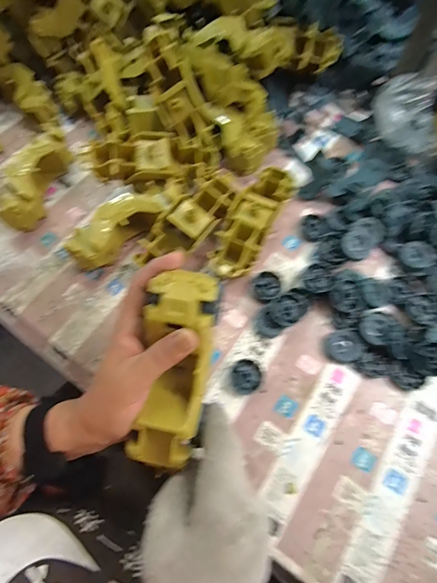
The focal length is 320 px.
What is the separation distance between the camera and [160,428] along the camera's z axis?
258 mm

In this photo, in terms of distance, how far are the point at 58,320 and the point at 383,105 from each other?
1.720 ft

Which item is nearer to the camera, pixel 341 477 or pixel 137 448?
pixel 137 448

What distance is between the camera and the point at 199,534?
21.4 cm

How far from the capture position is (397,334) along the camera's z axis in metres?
0.37

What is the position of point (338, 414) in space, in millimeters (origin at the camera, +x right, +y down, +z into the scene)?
(135, 137, 362)

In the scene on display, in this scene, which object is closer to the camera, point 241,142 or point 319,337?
point 319,337

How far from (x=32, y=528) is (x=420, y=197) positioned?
561 millimetres

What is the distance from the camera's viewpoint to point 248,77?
471 mm

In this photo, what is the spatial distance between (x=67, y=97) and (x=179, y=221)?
0.34m

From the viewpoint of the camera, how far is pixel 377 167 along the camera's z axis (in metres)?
0.48

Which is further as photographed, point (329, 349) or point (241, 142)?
point (241, 142)

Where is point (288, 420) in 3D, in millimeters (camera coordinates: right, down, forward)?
(77, 144, 359)

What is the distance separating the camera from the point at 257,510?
0.762 feet

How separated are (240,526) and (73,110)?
25.05 inches

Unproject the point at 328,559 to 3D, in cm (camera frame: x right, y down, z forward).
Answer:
(10.6, 25.9, 31.3)

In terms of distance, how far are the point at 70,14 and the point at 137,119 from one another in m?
0.20

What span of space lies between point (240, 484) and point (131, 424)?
95mm

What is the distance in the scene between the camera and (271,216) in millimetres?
408

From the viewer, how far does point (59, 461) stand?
27.5 cm

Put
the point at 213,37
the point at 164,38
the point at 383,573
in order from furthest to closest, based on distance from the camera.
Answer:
the point at 213,37 → the point at 164,38 → the point at 383,573

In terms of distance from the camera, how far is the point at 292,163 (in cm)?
50.4

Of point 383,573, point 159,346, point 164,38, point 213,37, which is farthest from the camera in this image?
point 213,37
